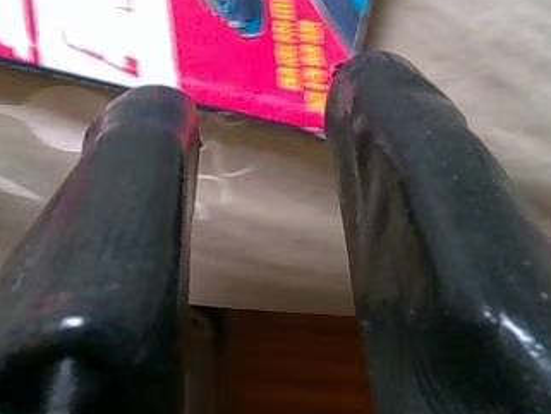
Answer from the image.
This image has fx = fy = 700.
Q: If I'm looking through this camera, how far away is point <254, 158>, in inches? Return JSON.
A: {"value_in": 8.9}
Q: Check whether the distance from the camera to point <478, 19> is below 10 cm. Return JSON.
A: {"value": false}
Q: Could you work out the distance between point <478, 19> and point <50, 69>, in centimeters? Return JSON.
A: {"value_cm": 13.9}
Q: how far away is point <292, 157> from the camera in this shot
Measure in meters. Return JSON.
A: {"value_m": 0.227}
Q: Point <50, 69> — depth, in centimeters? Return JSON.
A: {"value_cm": 21.1}
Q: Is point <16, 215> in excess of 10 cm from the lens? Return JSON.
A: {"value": true}
